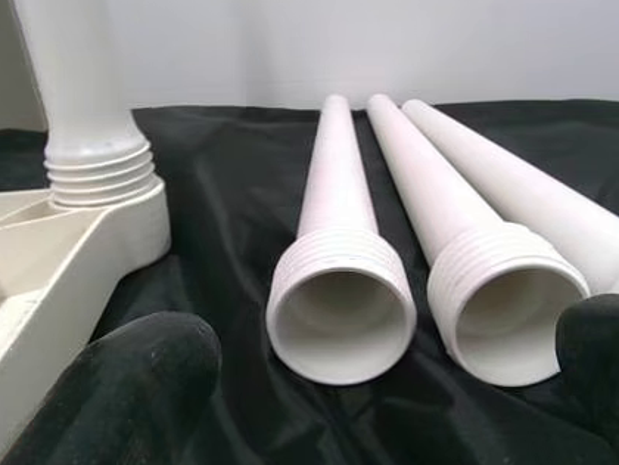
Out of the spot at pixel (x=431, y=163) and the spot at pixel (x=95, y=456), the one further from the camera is the spot at pixel (x=431, y=163).
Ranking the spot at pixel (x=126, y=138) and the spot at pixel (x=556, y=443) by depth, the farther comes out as the spot at pixel (x=126, y=138).
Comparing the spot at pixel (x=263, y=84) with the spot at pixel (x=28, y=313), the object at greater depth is the spot at pixel (x=263, y=84).
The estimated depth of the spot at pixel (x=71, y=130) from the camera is 0.30 meters.
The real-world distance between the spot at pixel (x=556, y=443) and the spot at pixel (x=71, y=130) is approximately 0.26 meters.
